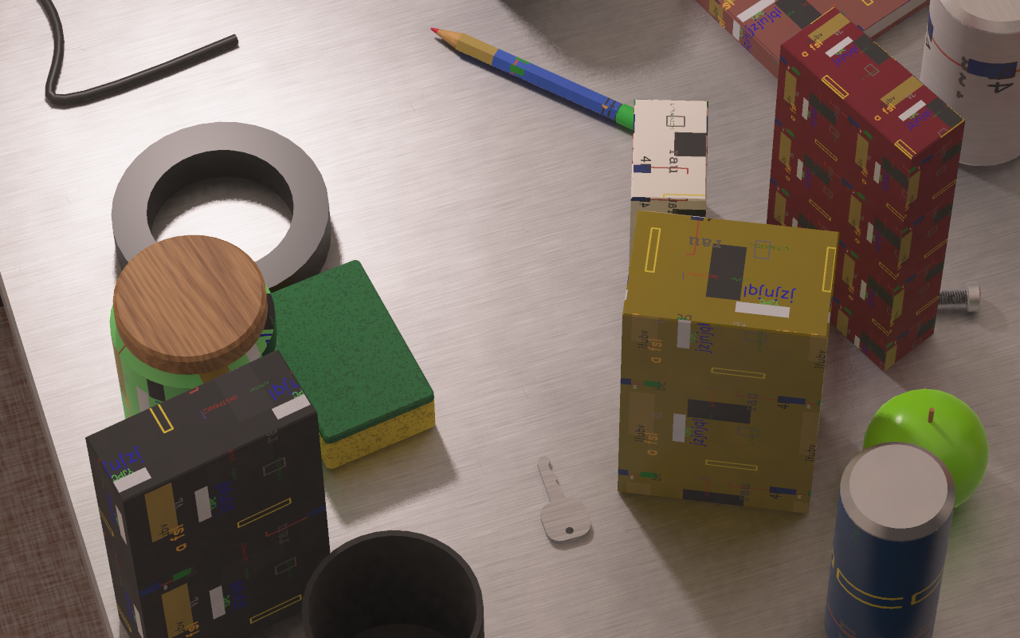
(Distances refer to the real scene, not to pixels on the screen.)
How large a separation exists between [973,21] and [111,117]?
46.2cm

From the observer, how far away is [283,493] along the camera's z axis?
181.5 cm

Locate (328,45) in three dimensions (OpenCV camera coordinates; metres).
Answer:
(-0.098, -0.147, 2.103)

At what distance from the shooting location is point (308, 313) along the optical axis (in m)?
1.971

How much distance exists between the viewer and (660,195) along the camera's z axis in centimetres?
193.8

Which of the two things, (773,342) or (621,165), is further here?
(621,165)

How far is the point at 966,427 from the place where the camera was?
74.98 inches

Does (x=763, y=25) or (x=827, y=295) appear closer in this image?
(x=827, y=295)

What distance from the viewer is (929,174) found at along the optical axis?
185.7cm

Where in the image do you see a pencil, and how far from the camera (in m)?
[539,76], 2.078 m

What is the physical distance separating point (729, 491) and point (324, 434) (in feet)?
0.663

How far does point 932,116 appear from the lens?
1844 mm

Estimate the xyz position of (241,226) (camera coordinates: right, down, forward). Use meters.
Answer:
(-0.140, -0.048, 2.038)

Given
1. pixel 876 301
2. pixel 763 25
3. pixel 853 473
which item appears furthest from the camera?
pixel 763 25

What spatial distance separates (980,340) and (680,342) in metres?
0.233

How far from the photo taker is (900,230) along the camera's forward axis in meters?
1.881

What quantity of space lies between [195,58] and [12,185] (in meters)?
0.123

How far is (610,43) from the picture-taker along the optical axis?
2103 millimetres
